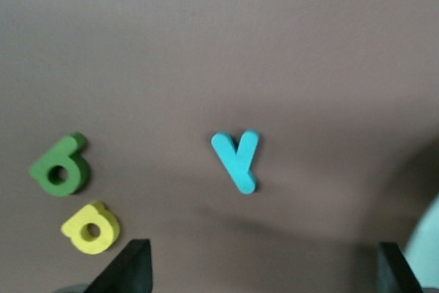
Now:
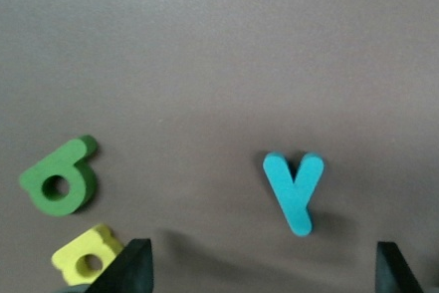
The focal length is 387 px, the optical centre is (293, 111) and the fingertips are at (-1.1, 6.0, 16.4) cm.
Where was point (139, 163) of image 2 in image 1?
[119, 151]
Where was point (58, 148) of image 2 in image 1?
[55, 145]
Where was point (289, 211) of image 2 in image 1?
[236, 176]
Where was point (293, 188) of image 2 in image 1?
[236, 158]
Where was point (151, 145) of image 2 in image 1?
[127, 135]
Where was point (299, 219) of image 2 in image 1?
[244, 181]
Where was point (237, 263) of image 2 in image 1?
[201, 220]
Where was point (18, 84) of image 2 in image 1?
[19, 98]
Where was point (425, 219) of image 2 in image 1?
[344, 173]
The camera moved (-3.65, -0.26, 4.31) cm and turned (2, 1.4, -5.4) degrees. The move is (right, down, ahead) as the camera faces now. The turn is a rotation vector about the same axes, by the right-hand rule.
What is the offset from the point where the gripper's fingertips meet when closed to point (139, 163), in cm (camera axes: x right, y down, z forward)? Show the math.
In image 1: (119, 151)
Lens distortion: small
Corrected for the turn = (119, 151) rotated by (-2, -1.4, 5.4) degrees = (103, 148)
Disparity in x = 103 − 139 = -36 px
Pixels from centre = 103 − 293 = -190 px
Depth = (focal length × move right − pixels from centre × move ahead) ÷ disparity = (387 × (-3.65) − (-190) × 4.31) ÷ (-36) = (-1412.55 − (-818.9)) ÷ (-36) = -593.65 ÷ (-36) = 16.5 cm
Right of the camera = (x − centre x) × depth ÷ focal length = (139 − 293) × 16.5 ÷ 387 = -6.6 cm
Down from the camera = (y − centre y) × depth ÷ focal length = (163 − 111) × 16.5 ÷ 387 = 2.2 cm
Offset = (right, down, depth) − fingertips = (-6.6, 2.2, 16.5) − (-1.1, 6.0, 16.4) = (-5.5, -3.8, 0.1) cm
Between the fingers? no
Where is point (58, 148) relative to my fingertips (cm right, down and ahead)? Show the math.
In image 1: (55, 145)
Lens distortion: small
Corrected for the turn = (55, 145) rotated by (-2, -1.4, 5.4) degrees = (38, 136)
Disparity in x = 38 − 58 = -20 px
Pixels from centre = 38 − 293 = -255 px
Depth = (focal length × move right − pixels from centre × move ahead) ÷ disparity = (387 × (-3.65) − (-255) × 4.31) ÷ (-20) = (-1412.55 − (-1099.05)) ÷ (-20) = -313.5 ÷ (-20) = 15.7 cm
Right of the camera = (x − centre x) × depth ÷ focal length = (58 − 293) × 15.7 ÷ 387 = -9.5 cm
Down from the camera = (y − centre y) × depth ÷ focal length = (148 − 111) × 15.7 ÷ 387 = 1.5 cm
Offset = (right, down, depth) − fingertips = (-9.5, 1.5, 15.7) − (-1.1, 6.0, 16.4) = (-8.4, -4.5, -0.7) cm
Between the fingers? no
